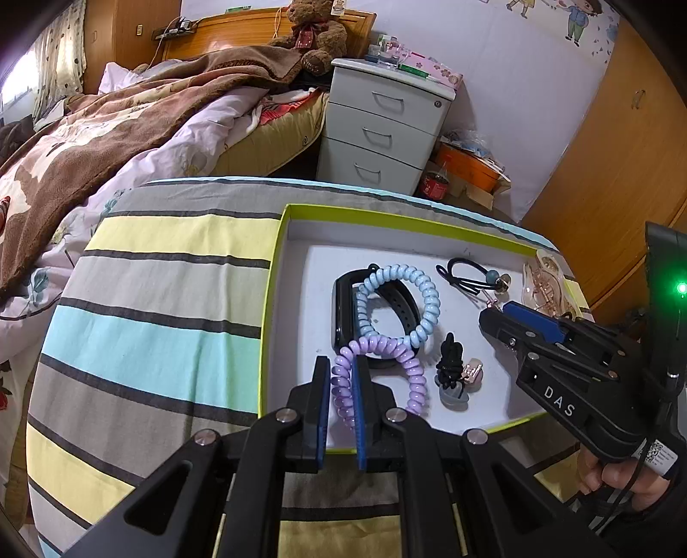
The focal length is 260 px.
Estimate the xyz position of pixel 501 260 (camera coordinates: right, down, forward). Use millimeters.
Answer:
(160, -34, 225)

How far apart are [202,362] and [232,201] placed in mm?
147

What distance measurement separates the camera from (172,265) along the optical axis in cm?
16.5

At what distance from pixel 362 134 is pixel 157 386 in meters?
0.92

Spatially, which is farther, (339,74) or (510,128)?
(510,128)

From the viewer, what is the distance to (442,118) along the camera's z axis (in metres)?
0.65

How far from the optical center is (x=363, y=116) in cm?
73.4

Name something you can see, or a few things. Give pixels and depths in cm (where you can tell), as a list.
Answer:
- small black bow clip [450, 374]: 14.0 cm
- black band [344, 309]
- bed [129, 129]
- purple coil hair tie [377, 356]
- blue coil tie [399, 301]

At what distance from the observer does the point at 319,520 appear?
9.8 cm

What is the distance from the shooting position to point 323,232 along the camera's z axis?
0.633 feet

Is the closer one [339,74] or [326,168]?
[339,74]

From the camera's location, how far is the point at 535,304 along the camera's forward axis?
19.5cm

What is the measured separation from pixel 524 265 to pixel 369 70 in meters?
0.77

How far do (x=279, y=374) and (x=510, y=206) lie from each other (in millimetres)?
1488

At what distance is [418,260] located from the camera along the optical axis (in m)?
0.21

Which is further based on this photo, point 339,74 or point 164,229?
point 339,74

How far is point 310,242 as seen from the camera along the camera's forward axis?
198mm

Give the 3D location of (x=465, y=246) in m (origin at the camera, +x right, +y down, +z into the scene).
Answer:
(0.110, -0.043, 0.211)
